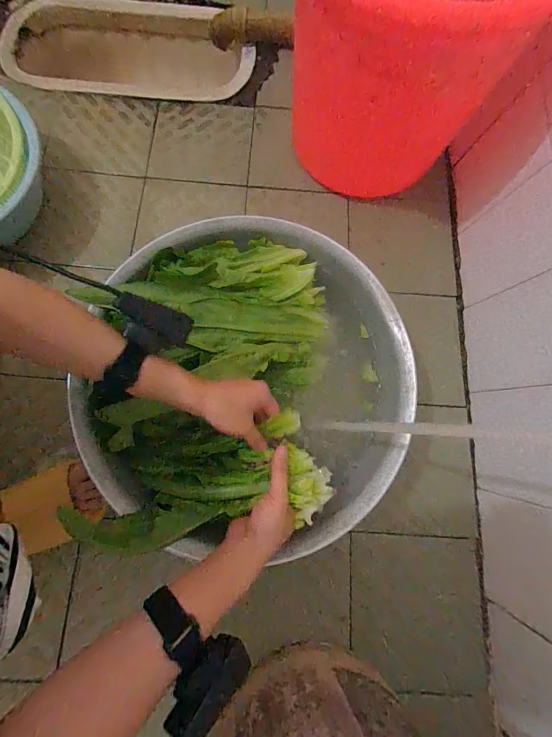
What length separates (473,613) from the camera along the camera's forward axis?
0.512 meters

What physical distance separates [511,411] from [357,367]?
0.777ft

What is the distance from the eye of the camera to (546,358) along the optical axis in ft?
1.509

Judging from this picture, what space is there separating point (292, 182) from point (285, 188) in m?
0.017

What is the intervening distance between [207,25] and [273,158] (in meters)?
0.414

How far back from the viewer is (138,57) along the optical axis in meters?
0.764

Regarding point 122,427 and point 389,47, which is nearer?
point 122,427

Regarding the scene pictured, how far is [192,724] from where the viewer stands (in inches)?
10.26

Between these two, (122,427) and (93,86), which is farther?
(93,86)

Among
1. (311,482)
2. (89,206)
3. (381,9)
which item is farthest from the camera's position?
(89,206)

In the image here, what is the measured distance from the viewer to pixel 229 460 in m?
0.414

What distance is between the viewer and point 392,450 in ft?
1.387

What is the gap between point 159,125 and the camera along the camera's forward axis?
633 mm

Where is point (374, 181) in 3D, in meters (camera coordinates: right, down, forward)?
(0.231, -0.450, 0.756)

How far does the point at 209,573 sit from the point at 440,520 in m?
0.392

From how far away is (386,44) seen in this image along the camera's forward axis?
481mm

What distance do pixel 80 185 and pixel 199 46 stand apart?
500 mm

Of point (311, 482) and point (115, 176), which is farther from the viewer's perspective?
point (115, 176)

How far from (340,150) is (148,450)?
0.727 m

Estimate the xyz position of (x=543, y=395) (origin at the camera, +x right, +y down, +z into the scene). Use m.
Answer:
(0.354, 0.031, 0.459)

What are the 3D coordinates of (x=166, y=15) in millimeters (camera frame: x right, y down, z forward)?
(-262, -840, 701)

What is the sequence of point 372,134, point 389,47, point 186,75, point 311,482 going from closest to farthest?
point 311,482 < point 389,47 < point 372,134 < point 186,75

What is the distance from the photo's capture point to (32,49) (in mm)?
705
